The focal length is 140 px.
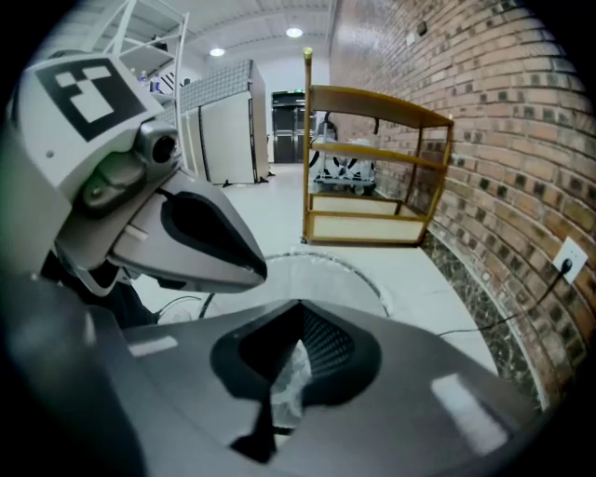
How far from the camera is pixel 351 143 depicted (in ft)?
3.783

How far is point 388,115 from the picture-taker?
0.480 metres

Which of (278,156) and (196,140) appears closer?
(196,140)

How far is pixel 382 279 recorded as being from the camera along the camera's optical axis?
0.498 m

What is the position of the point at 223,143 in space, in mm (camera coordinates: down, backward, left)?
(-1258, -1615, 1071)

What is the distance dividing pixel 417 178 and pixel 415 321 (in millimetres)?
802

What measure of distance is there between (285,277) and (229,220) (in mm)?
163

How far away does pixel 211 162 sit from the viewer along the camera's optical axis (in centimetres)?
179.0

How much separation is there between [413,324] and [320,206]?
0.743 metres

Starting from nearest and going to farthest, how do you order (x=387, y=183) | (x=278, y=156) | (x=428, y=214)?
1. (x=428, y=214)
2. (x=387, y=183)
3. (x=278, y=156)

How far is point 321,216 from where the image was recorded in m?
0.599

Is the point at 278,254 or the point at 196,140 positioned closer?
the point at 278,254

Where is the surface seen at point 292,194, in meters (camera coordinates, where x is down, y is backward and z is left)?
(-0.415, -1.457, 0.076)

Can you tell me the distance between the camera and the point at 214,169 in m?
1.852

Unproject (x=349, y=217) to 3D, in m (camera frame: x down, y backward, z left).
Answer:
(-0.069, -0.591, -0.216)

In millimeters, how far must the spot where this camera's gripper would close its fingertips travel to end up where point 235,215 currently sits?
81

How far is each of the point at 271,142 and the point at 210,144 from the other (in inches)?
126.20

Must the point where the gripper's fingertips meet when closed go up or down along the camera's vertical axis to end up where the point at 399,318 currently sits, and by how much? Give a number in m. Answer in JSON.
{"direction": "down", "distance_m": 0.218}

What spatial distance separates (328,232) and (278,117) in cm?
509.8

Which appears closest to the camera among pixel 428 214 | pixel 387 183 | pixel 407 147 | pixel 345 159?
pixel 428 214

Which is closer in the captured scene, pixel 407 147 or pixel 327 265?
pixel 327 265

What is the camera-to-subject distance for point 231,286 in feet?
0.290

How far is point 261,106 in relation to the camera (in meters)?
1.559

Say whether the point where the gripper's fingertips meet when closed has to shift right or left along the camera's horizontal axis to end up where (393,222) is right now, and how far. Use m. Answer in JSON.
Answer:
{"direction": "right", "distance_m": 0.442}

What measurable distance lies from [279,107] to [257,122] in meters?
3.376

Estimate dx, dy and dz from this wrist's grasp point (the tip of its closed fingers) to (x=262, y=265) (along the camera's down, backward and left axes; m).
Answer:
(-0.027, -0.004, 0.024)

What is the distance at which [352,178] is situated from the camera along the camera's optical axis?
1.313 metres
